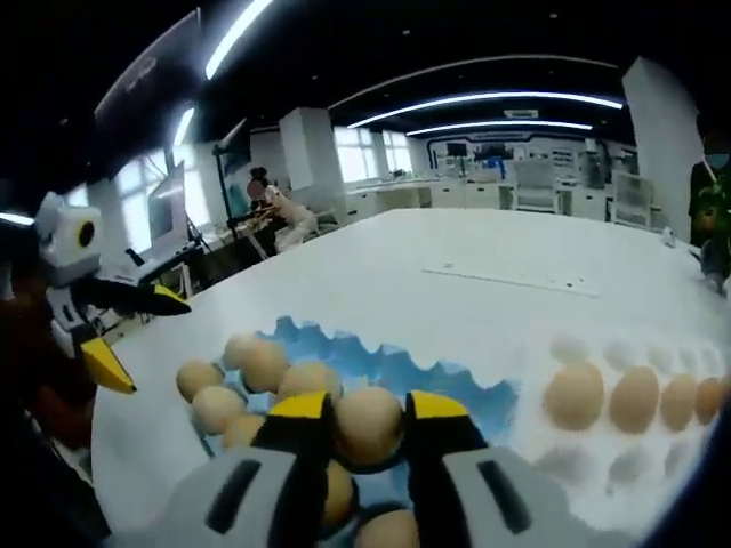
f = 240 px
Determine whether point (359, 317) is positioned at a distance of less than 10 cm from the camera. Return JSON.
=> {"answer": false}
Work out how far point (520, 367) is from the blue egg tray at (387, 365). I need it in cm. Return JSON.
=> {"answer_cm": 11.6}
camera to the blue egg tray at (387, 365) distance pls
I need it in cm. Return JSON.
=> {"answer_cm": 16.7}
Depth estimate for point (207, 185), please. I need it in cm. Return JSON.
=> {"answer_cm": 328.1}
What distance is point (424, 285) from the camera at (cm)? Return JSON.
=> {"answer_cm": 33.3}
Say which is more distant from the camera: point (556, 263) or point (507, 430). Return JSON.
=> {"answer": "point (556, 263)"}
